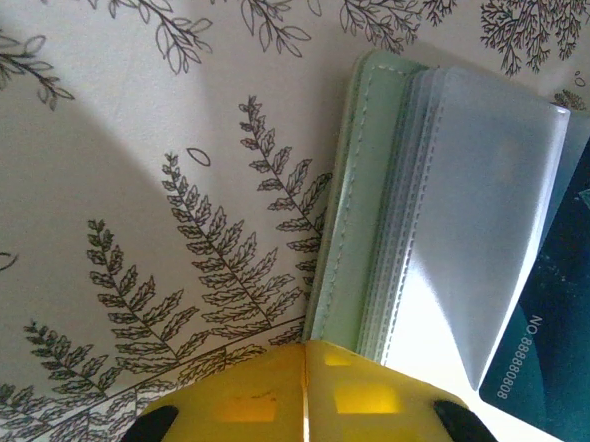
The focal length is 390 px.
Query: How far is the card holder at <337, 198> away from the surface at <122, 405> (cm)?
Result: It comes to 6.3 centimeters.
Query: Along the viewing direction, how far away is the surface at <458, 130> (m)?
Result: I'd say 0.087 meters.
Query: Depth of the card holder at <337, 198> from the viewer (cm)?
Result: Depth: 8.9 centimeters.
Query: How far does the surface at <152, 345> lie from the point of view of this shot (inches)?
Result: 3.1 inches, roughly.
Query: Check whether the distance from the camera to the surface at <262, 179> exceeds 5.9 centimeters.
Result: Yes
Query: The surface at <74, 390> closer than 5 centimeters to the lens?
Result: No
